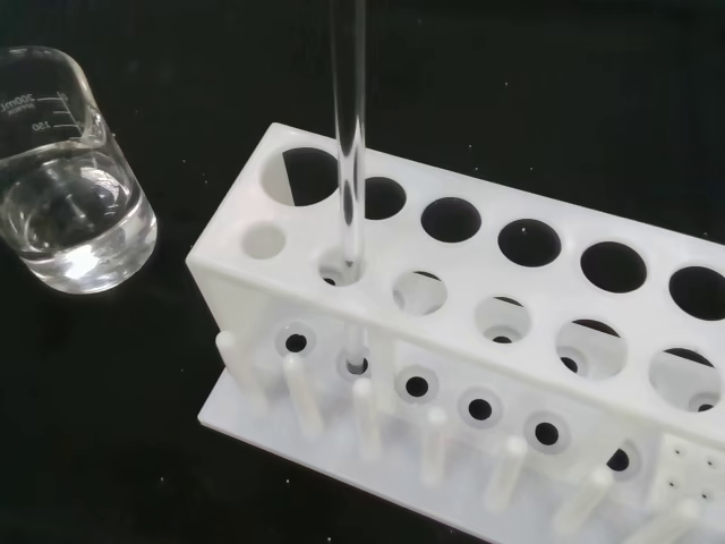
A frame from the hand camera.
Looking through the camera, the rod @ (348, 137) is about 18.4 cm away.
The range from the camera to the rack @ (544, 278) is 23.0 cm.
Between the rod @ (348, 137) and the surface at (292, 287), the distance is 6.7 cm.
